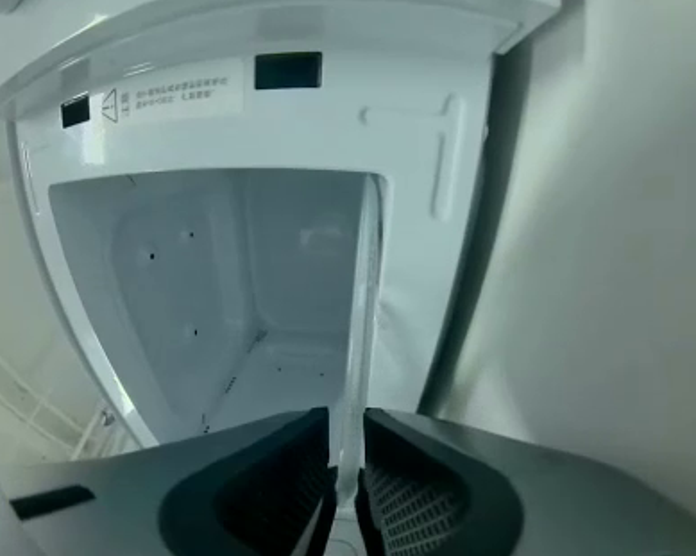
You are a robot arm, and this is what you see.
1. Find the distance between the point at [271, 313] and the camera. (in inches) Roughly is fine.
Approx. 17 in.
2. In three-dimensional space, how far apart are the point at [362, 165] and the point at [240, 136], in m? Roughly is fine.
Approx. 0.04 m.
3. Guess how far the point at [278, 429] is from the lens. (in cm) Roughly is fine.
Approx. 8 cm.
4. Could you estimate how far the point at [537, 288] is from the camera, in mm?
Approx. 79 mm.
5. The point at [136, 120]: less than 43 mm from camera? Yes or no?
No.
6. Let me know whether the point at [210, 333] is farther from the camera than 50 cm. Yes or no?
No.
